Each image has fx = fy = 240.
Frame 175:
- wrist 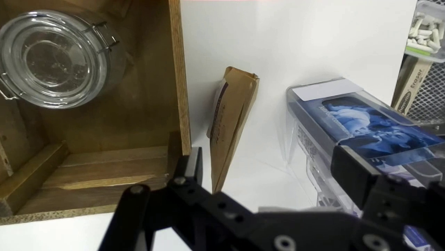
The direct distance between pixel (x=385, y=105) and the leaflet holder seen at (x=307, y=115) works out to 104 mm.
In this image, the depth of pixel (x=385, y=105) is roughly 326 mm.
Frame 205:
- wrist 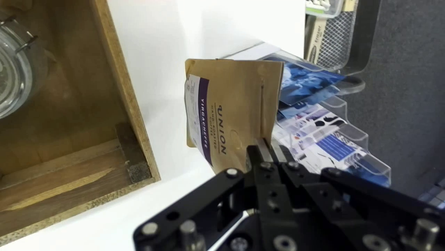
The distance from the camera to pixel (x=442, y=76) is 2284 mm.
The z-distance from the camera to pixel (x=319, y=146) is 367 mm.
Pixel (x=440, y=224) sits 84 mm from the camera.
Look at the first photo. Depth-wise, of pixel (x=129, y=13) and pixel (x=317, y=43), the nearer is pixel (x=129, y=13).
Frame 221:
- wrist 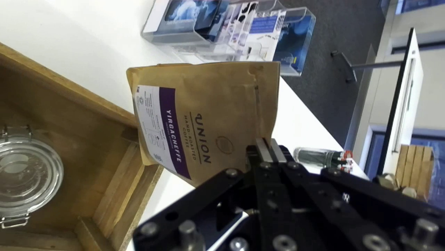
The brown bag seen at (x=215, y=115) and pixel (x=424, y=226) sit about 136 mm from each other.
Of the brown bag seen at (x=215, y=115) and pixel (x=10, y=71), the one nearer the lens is the brown bag seen at (x=215, y=115).
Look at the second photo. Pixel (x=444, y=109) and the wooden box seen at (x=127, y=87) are 3453 mm apart.
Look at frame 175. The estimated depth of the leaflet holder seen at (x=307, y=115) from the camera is 338 mm.
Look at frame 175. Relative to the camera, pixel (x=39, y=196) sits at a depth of 279 mm.
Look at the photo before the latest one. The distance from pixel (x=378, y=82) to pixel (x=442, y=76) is 1018 mm.
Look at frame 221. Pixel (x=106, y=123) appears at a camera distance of 448 mm.
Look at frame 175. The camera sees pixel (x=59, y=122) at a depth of 354 mm.
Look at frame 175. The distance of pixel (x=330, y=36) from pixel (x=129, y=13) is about 301 mm.
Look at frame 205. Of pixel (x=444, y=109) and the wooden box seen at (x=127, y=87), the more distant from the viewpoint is pixel (x=444, y=109).
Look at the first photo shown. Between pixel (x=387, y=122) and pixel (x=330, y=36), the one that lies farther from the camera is pixel (x=330, y=36).
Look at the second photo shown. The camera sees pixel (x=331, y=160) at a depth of 359 mm.
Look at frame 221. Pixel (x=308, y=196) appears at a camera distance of 97 mm.
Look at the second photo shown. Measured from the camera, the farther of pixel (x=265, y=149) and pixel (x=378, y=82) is pixel (x=378, y=82).
